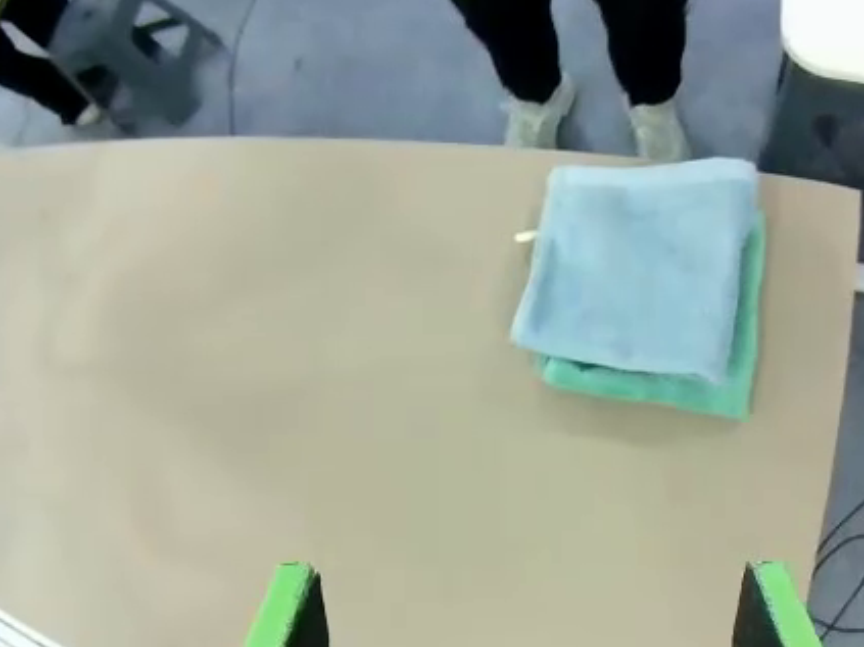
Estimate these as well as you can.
> Estimate the width of the blue towel seen at (640, 268): is it above 240 mm? Return a boolean.
false
> What 3D move in camera directions (left/right, up/down, forward/back) takes the green towel seen at (734, 362) to the position of the blue towel seen at (640, 268)?
left 70 mm, up 76 mm and forward 24 mm
